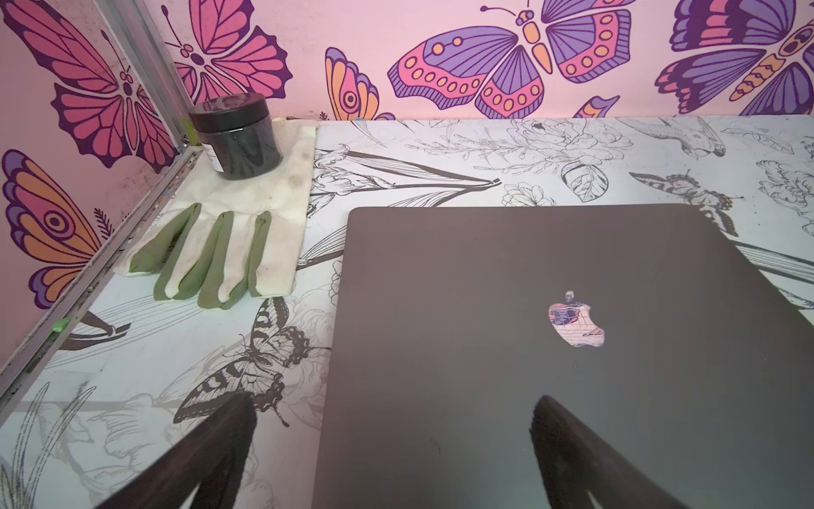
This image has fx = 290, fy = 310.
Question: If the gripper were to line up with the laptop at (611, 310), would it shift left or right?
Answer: Right.

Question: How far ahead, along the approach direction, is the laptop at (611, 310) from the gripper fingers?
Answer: About 88 mm.

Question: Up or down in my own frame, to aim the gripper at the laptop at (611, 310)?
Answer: Down.

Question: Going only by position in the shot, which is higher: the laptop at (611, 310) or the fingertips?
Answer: The laptop at (611, 310).

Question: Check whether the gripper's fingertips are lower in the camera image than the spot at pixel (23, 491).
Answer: No.

